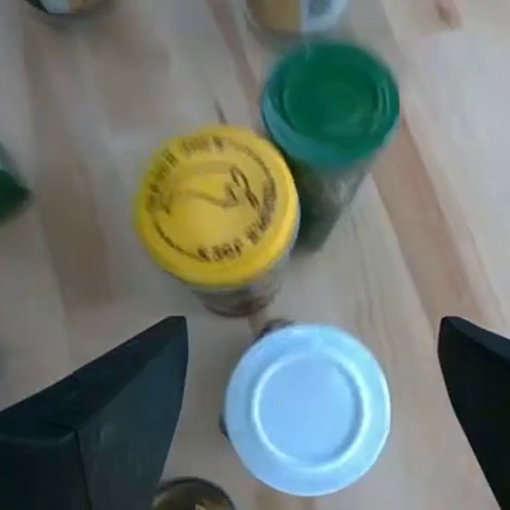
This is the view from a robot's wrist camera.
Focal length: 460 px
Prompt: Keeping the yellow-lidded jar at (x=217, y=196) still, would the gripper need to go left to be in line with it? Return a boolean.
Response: true

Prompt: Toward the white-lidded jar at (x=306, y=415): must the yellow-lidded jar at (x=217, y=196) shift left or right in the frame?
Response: right

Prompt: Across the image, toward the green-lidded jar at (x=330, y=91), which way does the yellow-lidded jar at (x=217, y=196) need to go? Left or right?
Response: right

